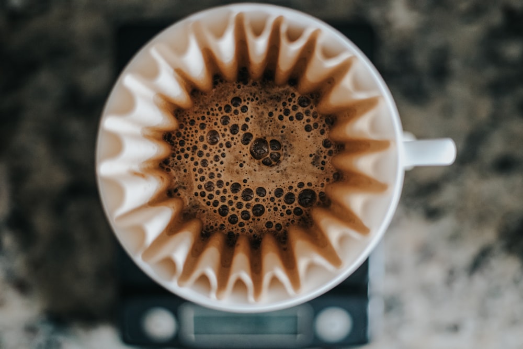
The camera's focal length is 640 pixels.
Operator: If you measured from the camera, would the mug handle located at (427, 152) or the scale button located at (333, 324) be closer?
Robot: mug handle
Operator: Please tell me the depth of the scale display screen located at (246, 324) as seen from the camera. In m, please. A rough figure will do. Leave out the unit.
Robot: 0.30
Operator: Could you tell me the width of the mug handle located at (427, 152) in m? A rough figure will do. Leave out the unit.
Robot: 0.01
